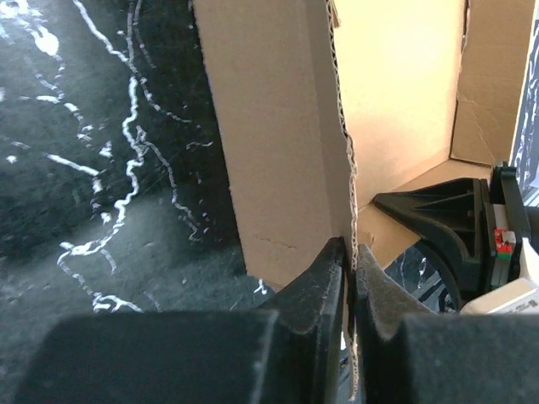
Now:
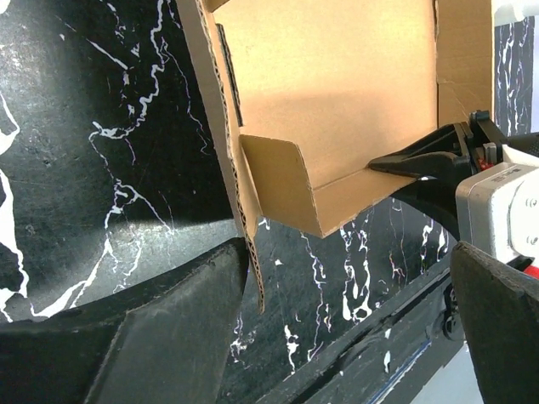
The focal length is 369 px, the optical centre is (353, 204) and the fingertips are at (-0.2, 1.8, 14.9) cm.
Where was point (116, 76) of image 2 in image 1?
[85, 185]
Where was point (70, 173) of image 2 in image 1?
[42, 303]
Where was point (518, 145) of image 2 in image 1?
out of view
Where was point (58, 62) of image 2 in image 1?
[9, 191]
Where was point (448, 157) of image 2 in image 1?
[458, 247]
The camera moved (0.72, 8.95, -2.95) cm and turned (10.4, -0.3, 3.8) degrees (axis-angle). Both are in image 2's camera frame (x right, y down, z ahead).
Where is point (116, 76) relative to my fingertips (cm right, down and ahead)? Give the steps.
In image 1: (85, 185)
Lens distortion: small
Corrected for the turn = (85, 185) rotated by (-10.4, 0.3, -3.8) degrees = (86, 270)
Parallax in y = 270 - 76 = 194 px
Pixels from centre = 270 - 204 = 66 px
Depth = (focal length * move down - pixels from centre * move ahead) / parallax = (369 * 8.95 - 66 * (-2.95)) / 194 = (3302.55 - (-194.7)) / 194 = 3497.25 / 194 = 18.0 cm
Right of the camera = (x - centre x) * depth / focal length = (116 - 353) * 18.0 / 369 = -11.6 cm
Down from the camera = (y - centre y) * depth / focal length = (76 - 204) * 18.0 / 369 = -6.2 cm
From the fingertips = (right, down, depth) - fingertips = (-11.6, -6.2, 18.0) - (-0.2, 1.8, 14.9) = (-11.4, -8.0, 3.1) cm
Would the fingertips close on that exact spot? no
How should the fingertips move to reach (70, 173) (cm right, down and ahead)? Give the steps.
In image 1: (42, 303)
Lens distortion: small
Corrected for the turn = (42, 303) rotated by (-10.4, 0.3, -3.8) degrees = (32, 401)
Parallax in y = 401 - 173 = 228 px
Pixels from centre = 401 - 204 = 197 px
Depth = (focal length * move down - pixels from centre * move ahead) / parallax = (369 * 8.95 - 197 * (-2.95)) / 228 = (3302.55 - (-581.15)) / 228 = 3883.7 / 228 = 17.0 cm
Right of the camera ~ -13.2 cm
Down from the camera ~ -1.4 cm
From the fingertips = (right, down, depth) - fingertips = (-13.2, -1.4, 17.0) - (-0.2, 1.8, 14.9) = (-13.0, -3.2, 2.1) cm
Would the fingertips close on that exact spot? no
